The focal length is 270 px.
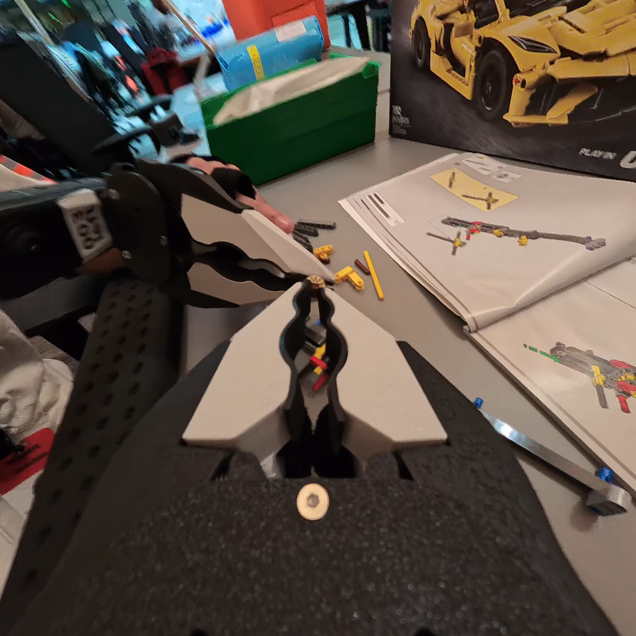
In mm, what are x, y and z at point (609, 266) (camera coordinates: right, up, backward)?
(238, 42, -218)

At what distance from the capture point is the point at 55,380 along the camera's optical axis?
30.9 centimetres

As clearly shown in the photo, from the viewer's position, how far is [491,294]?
21.8 cm

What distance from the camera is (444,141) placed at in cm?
40.5

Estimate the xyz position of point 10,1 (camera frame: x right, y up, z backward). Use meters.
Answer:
(-4.472, 4.602, -3.880)

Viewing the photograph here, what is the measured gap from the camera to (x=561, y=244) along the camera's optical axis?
0.730 ft

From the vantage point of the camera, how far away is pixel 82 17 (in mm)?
4000

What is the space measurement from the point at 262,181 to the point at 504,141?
358mm

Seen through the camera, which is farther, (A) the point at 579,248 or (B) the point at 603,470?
(A) the point at 579,248

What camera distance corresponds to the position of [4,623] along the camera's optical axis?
0.477 ft

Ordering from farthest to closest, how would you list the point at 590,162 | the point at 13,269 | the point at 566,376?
the point at 590,162, the point at 566,376, the point at 13,269

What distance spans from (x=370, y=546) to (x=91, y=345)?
0.331 meters

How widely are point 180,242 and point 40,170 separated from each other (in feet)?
10.423

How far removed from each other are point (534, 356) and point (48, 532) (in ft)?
1.123

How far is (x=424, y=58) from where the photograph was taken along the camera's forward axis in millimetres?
362

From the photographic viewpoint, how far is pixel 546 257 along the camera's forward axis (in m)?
0.220

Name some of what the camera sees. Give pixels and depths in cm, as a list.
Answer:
- printed cardboard box [516,86]: 30.4 cm
- open paper instruction booklet [464,275]: 24.0 cm

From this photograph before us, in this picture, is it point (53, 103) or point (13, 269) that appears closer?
point (13, 269)
